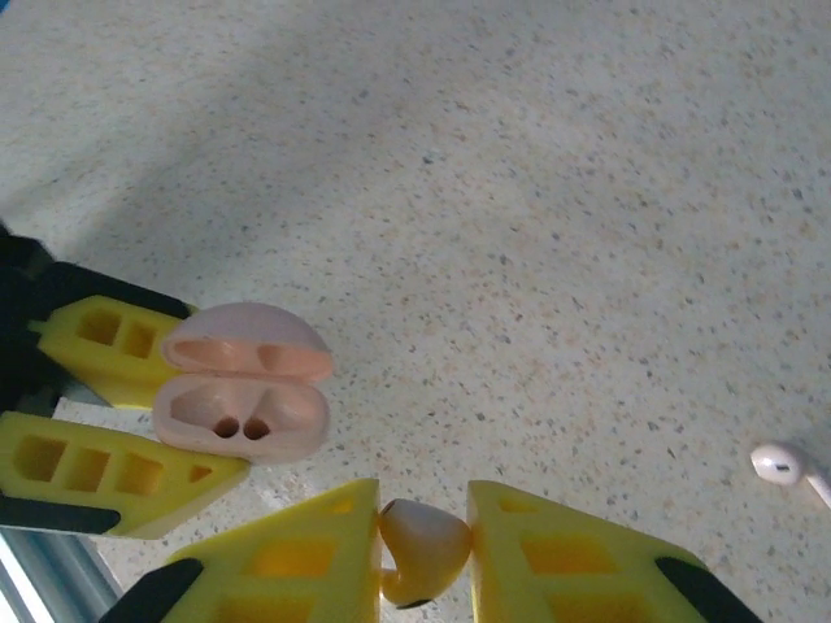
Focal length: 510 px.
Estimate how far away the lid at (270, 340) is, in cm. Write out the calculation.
Physical size ≈ 4.2 cm
Edge pixels: (170, 332), (327, 346)
Apparent size = sqrt((327 - 170)^2 + (346 - 332)^2) = 158 px
Distance = focal length * physical size / apparent size = 510 * 4.2 / 158 = 13.6 cm
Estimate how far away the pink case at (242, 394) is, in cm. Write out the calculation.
Physical size ≈ 4.3 cm
Edge pixels: (235, 456), (255, 303)
Apparent size = sqrt((255 - 235)^2 + (456 - 303)^2) = 154 px
Distance = focal length * physical size / apparent size = 510 * 4.3 / 154 = 14.2 cm
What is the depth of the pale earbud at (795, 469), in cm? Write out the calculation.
Physical size ≈ 1.3 cm
Edge pixels: (789, 484), (803, 452)
Apparent size = sqrt((803 - 789)^2 + (484 - 452)^2) = 35 px
Distance = focal length * physical size / apparent size = 510 * 1.3 / 35 = 18.9 cm
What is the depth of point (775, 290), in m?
0.203
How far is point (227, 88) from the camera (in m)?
0.334
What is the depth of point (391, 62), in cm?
29.5
